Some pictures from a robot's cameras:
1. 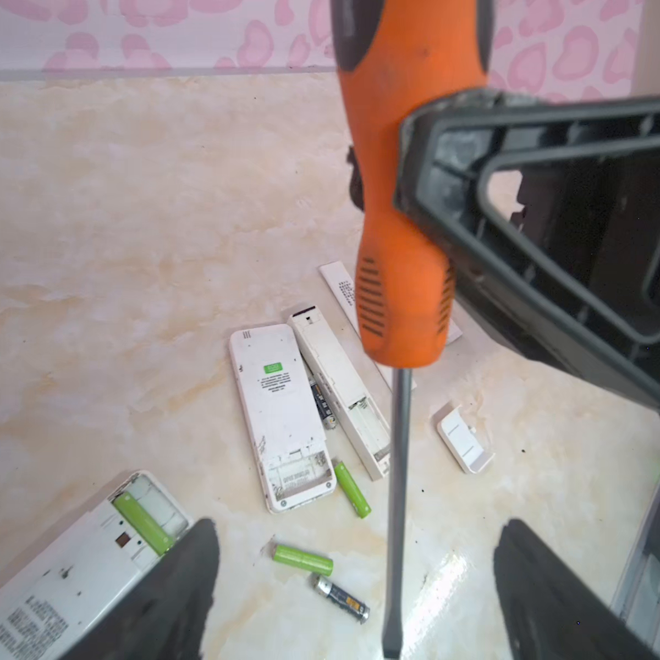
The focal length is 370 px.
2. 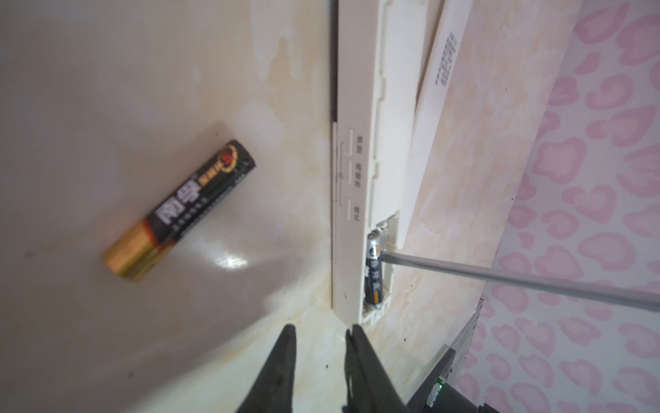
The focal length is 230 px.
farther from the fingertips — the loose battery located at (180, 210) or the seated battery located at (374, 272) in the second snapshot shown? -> The loose battery
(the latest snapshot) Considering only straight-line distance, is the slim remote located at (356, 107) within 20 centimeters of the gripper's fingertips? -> Yes
